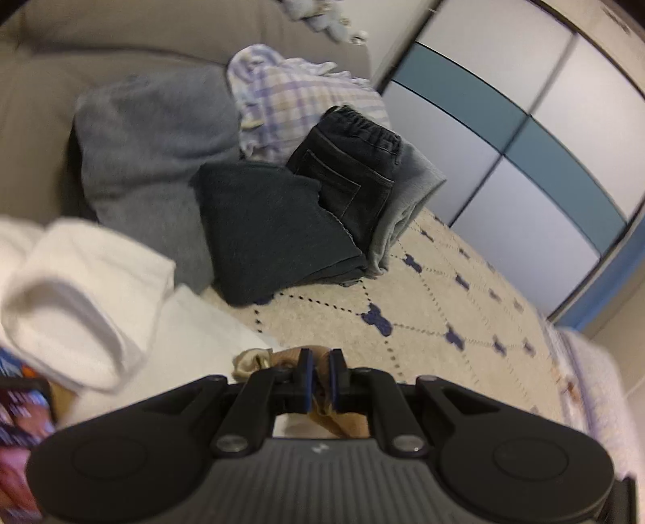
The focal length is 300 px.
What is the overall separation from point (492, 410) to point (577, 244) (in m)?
1.842

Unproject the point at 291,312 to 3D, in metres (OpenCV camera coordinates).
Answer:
(-0.038, 0.037, 0.390)

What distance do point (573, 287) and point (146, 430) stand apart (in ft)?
6.539

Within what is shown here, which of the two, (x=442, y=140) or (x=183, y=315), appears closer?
(x=183, y=315)

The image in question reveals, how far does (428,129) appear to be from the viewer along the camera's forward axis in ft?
4.708

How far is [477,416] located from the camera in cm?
6.4

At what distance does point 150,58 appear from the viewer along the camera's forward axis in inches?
10.66

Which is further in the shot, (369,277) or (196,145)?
(369,277)

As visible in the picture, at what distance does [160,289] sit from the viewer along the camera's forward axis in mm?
153

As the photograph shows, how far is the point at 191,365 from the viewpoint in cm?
14.6

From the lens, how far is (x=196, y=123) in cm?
27.7

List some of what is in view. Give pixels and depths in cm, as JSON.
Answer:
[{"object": "patterned blanket", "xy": [444, 306], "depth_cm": 63.4}]

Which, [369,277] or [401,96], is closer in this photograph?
[369,277]

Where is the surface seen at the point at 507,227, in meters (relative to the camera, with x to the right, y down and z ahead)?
(1.035, -0.312, 1.416)

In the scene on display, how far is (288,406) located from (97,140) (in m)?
0.273

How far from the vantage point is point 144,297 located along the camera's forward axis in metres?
0.136

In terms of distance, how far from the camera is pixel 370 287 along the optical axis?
0.541 m

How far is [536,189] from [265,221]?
1591 mm
